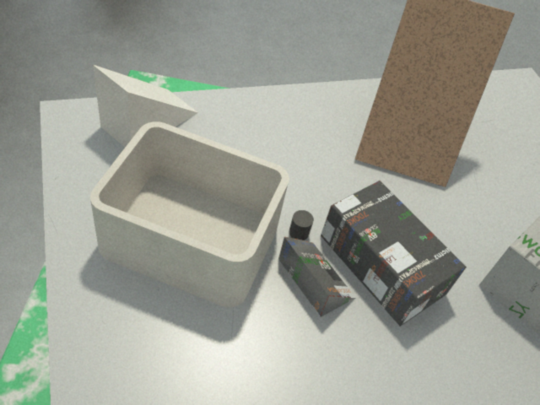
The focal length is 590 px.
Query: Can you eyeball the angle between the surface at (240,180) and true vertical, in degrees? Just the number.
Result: 0
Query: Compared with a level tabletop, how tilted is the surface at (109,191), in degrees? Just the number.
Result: 90
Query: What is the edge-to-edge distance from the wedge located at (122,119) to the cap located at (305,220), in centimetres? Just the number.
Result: 17
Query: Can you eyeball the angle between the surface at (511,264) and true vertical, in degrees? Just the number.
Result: 0
